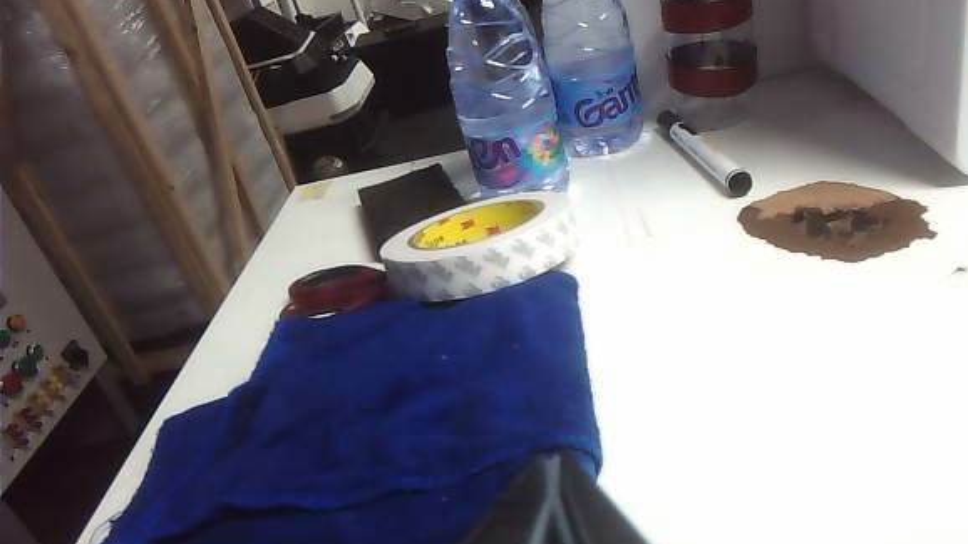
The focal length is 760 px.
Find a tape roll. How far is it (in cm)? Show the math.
Position in the image: (478, 241)
Opposite edges: (389, 278), (573, 217)
Size in pixels = sqrt((573 - 389)^2 + (278 - 217)^2) = 194 px
Actual size ≈ 11.3 cm
Depth = focal length * actual size / size in pixels = 760 * 11.3 / 194 = 44.3 cm
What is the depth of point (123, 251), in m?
1.840
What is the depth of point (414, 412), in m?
0.345
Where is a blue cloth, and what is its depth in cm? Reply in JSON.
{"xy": [354, 457], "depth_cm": 33.0}
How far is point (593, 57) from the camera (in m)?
0.544
